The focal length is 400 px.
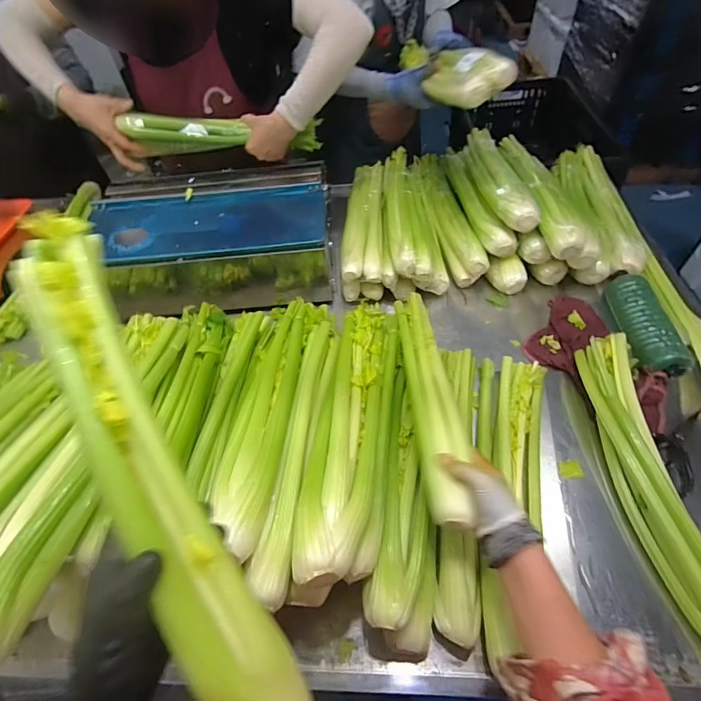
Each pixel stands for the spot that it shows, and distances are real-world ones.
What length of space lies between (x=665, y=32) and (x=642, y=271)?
1699 mm

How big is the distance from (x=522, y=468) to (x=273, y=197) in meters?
0.69

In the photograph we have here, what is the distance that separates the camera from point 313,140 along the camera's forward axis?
851 mm

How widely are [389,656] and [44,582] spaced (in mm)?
373

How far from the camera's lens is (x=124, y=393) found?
30.1 cm

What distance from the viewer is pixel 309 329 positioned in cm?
66.1

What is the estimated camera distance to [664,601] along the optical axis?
498mm

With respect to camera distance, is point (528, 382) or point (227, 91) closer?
point (528, 382)

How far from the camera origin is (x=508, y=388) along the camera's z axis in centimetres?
66.2

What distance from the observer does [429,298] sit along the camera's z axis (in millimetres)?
843

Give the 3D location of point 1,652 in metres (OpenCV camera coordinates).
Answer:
(-0.305, 0.264, 0.345)

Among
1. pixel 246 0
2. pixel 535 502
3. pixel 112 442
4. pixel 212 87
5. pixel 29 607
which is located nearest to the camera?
pixel 112 442

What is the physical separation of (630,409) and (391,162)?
2.510 feet

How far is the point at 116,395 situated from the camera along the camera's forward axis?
0.973ft

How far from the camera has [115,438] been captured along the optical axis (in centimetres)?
29.2

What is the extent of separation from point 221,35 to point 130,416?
2.672ft

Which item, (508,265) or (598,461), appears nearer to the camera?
(598,461)

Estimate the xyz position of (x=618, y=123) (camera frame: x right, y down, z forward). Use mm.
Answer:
(1364, -1156, 2011)

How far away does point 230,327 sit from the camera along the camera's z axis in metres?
0.68

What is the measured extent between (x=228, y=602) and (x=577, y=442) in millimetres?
608

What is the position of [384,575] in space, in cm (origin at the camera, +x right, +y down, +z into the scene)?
(3.8, 25.1, 44.0)

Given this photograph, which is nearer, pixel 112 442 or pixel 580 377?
pixel 112 442

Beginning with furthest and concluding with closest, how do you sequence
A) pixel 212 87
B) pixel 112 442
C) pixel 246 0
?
pixel 212 87 > pixel 246 0 > pixel 112 442
